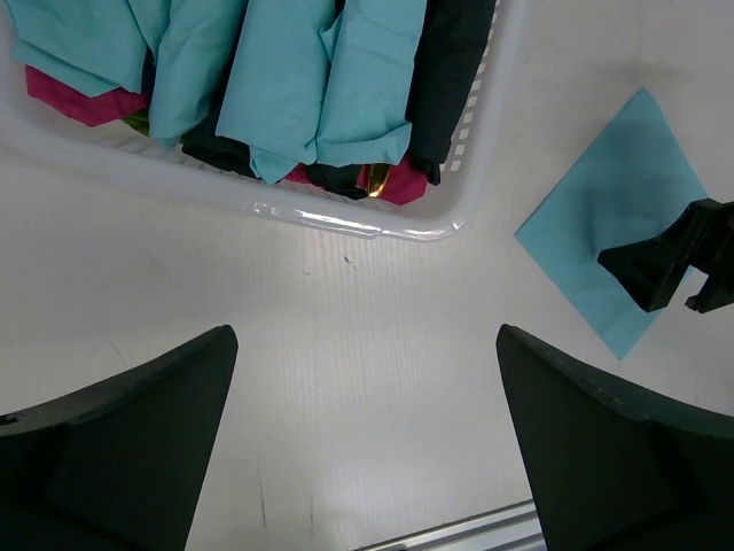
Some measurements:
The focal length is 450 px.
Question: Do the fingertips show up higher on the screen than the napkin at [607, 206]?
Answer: No.

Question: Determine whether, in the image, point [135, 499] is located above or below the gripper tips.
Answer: Point [135, 499] appears below the gripper tips in the image.

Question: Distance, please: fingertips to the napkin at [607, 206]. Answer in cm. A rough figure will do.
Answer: 39 cm away.

